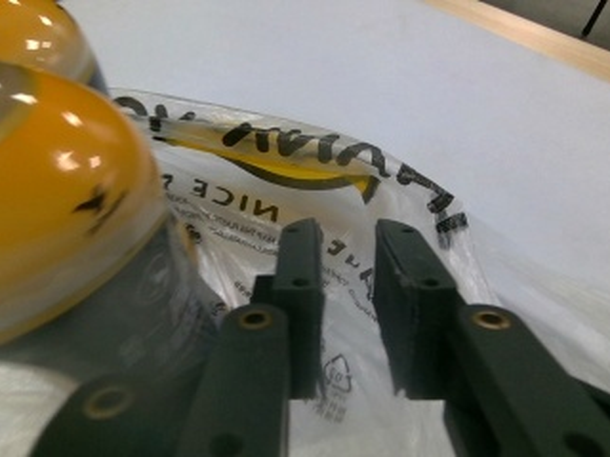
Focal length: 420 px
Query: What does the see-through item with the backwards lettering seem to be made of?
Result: Thin plastic film
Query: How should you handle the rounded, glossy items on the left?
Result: Grip them firmly but gently, since their smooth, curved surfaces could slip.
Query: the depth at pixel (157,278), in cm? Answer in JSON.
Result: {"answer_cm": 9.4}
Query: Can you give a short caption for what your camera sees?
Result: Gripper over clear printed packaging beside shiny orange objects
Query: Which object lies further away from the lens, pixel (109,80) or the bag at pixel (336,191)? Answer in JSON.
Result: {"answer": "pixel (109,80)"}
